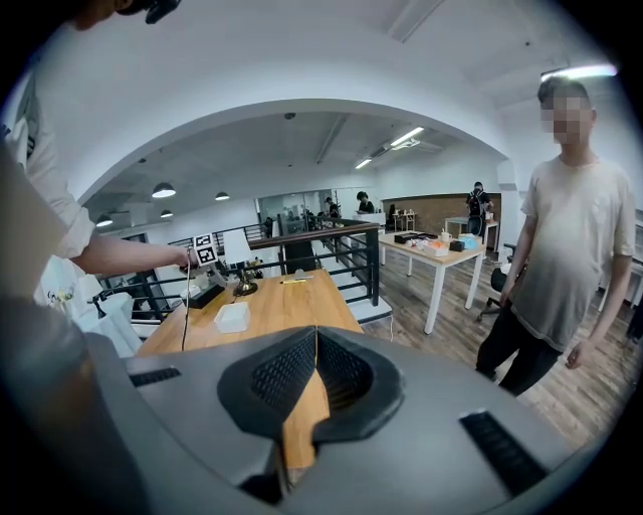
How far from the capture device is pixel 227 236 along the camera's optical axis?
77.7 cm

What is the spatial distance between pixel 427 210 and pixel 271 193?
217.91 inches

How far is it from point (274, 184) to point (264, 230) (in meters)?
1.891

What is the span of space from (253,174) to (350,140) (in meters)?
3.652

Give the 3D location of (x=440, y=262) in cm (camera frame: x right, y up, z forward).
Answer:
(91.8, -5.4, 97.0)

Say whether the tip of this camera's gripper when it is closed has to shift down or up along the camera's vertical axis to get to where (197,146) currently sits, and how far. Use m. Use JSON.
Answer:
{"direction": "up", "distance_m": 2.957}

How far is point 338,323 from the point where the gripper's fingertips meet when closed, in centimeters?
50.1

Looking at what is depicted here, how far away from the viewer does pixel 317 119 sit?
9.838 ft

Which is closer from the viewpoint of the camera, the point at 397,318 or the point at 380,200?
the point at 397,318

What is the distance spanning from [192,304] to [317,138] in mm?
5044

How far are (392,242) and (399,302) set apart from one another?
0.765m

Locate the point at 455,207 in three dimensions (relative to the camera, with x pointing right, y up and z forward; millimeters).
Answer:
(3725, 1289, 3225)

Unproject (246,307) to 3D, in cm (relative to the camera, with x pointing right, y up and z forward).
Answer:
(-32.3, -23.3, 62.0)

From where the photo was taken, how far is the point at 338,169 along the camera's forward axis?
18.562 feet

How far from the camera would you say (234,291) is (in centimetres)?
84.5

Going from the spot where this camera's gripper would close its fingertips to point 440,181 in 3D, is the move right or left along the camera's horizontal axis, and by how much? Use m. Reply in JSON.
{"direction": "right", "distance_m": 3.495}

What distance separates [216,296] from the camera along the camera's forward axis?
0.840 metres

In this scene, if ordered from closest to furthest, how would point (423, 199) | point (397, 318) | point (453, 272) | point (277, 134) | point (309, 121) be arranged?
point (397, 318) → point (453, 272) → point (309, 121) → point (277, 134) → point (423, 199)

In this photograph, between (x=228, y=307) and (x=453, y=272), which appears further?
(x=453, y=272)

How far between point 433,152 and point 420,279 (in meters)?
3.973

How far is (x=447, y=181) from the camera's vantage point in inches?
126.52

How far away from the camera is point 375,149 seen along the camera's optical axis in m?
4.472

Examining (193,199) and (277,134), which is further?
(193,199)

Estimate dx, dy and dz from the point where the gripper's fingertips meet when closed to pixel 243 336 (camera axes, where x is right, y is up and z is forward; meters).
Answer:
(-0.290, -0.268, 0.415)

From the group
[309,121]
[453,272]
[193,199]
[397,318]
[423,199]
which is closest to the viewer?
[397,318]

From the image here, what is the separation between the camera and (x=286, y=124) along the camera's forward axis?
307.3 cm

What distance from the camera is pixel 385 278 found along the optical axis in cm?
240.9
